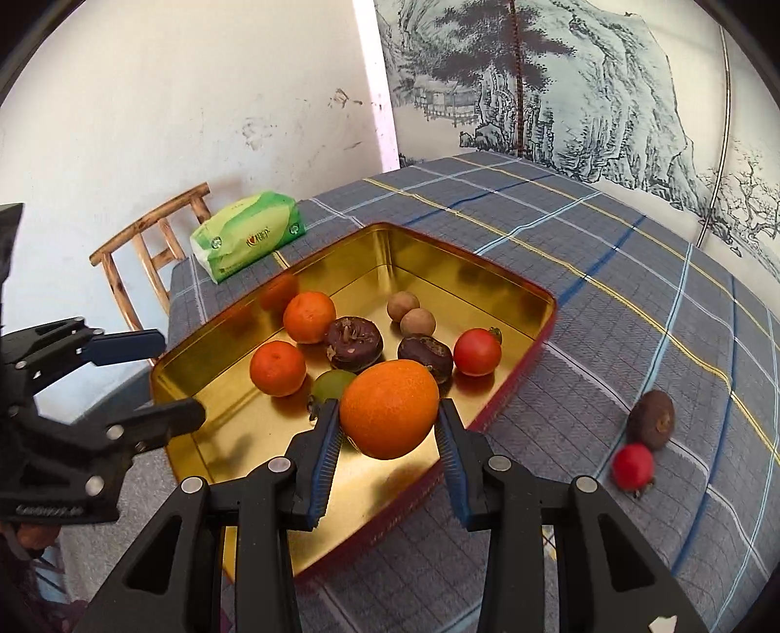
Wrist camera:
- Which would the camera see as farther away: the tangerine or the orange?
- The tangerine.
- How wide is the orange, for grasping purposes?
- About 3.8cm.
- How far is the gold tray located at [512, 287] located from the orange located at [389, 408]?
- About 13.8cm.
